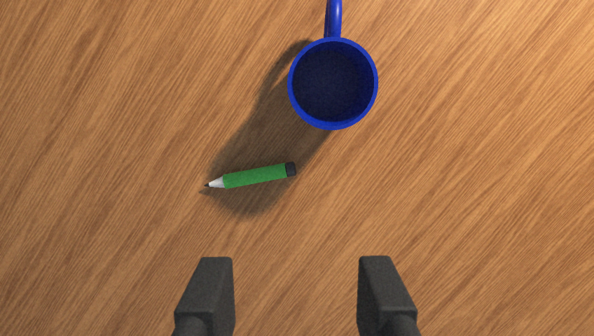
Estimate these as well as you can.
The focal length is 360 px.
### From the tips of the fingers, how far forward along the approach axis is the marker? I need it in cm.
24.2

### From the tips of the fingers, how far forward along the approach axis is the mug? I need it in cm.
25.3

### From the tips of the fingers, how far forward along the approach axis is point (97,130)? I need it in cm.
25.9

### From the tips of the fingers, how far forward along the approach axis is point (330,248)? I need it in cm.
25.2

